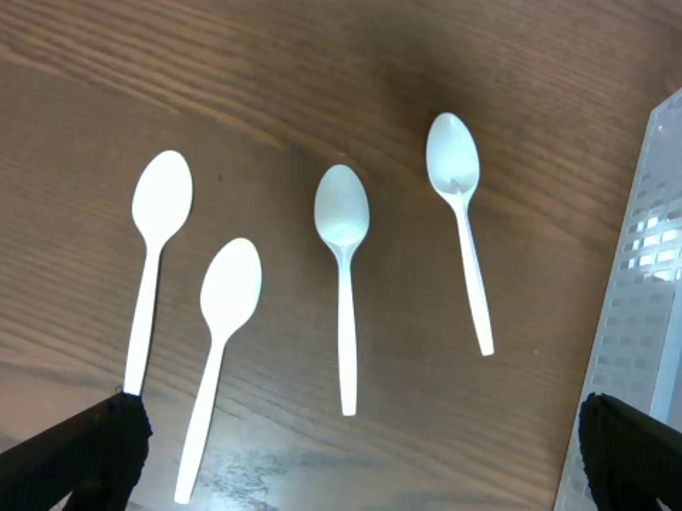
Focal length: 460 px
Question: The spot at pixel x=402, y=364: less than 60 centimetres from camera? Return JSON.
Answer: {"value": true}

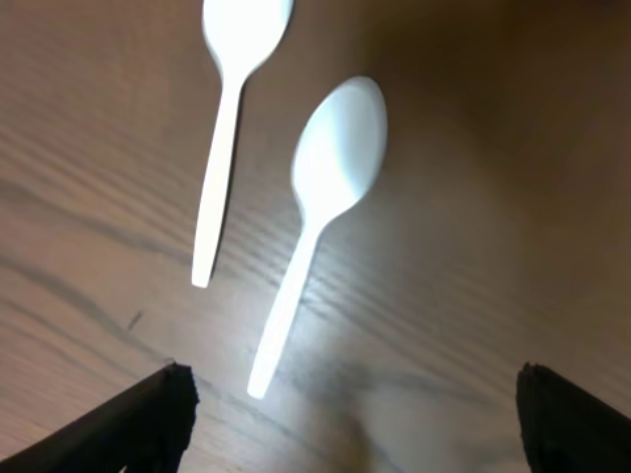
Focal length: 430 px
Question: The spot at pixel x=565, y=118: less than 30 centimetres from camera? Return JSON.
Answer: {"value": true}

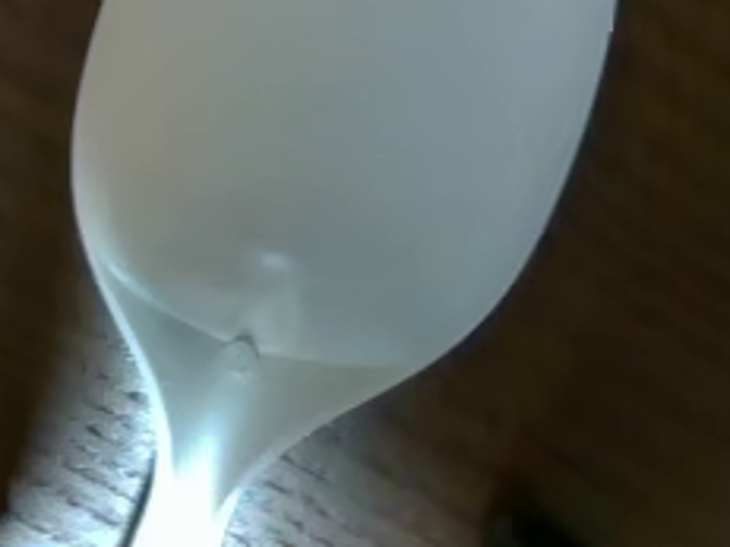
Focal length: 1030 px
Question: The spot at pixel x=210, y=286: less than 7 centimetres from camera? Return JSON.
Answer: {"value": false}

